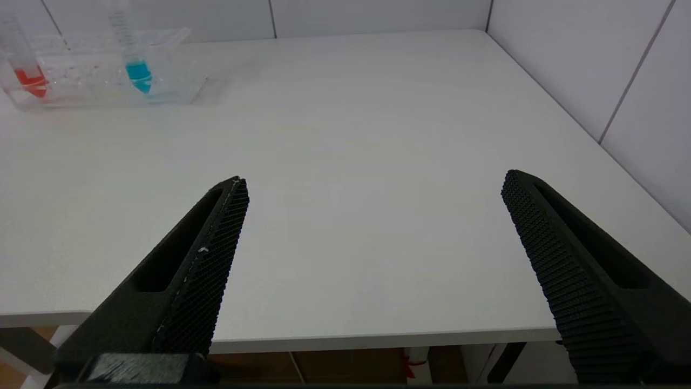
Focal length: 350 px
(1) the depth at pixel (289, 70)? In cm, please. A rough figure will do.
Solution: Roughly 60 centimetres.
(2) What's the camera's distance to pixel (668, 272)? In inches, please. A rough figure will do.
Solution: Roughly 11 inches.
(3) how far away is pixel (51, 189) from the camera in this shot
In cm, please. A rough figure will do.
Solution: Roughly 38 centimetres.
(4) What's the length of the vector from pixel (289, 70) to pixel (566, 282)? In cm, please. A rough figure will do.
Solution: Roughly 59 centimetres.
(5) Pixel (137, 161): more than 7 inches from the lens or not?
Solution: Yep.
